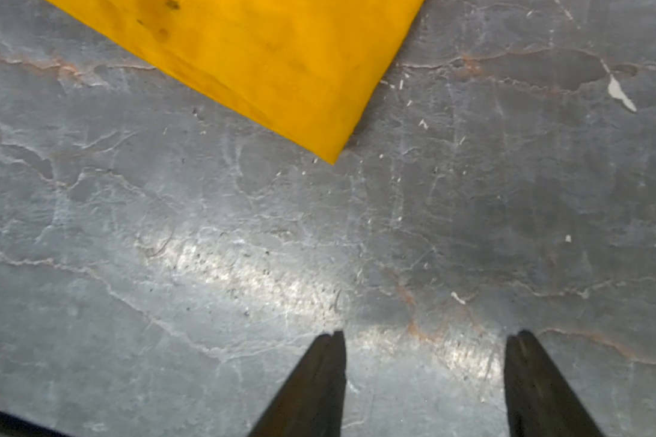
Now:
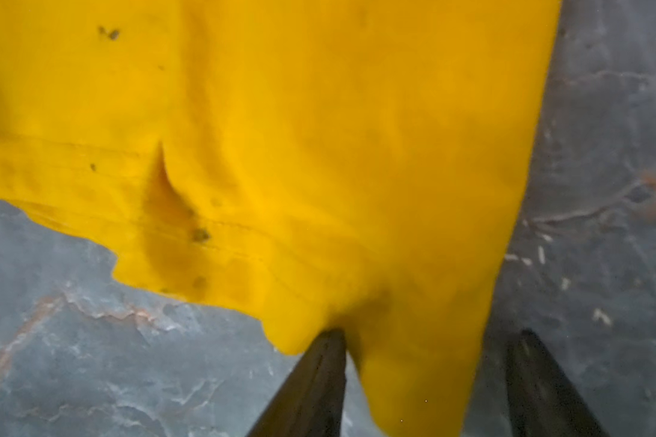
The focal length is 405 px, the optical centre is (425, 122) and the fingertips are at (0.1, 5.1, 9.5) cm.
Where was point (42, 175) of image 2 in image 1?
out of view
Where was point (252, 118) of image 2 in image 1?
out of view
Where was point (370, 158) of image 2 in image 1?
out of view
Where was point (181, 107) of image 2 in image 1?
out of view
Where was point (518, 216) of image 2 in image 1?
[395, 56]
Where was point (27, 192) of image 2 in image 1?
out of view
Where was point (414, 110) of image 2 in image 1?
out of view
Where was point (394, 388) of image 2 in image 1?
[300, 124]
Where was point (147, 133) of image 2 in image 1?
out of view
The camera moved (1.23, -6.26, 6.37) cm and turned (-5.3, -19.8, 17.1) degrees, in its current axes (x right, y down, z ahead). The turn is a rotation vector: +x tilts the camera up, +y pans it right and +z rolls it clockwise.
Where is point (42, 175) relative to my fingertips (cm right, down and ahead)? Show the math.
Same point in image 1: out of view, so can't triangulate
Depth by eye: about 13.2 cm
Right of the camera = (x - centre x) * depth / focal length = (42 - 425) * 13.2 / 405 = -12.5 cm
Down from the camera = (y - centre y) * depth / focal length = (175 - 122) * 13.2 / 405 = 1.7 cm
From the fingertips = (right, down, depth) - fingertips = (-12.5, 1.7, 13.2) - (0.1, 5.1, 9.5) = (-12.6, -3.4, 3.7) cm
Between the fingers? no
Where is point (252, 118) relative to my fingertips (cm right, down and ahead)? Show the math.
Same point in image 1: out of view, so can't triangulate
Depth by eye: about 9.6 cm
Right of the camera = (x - centre x) * depth / focal length = (252 - 425) * 9.6 / 405 = -4.1 cm
Down from the camera = (y - centre y) * depth / focal length = (118 - 122) * 9.6 / 405 = -0.1 cm
From the fingertips = (right, down, depth) - fingertips = (-4.1, -0.1, 9.6) - (0.1, 5.1, 9.5) = (-4.2, -5.2, 0.1) cm
Between the fingers? no
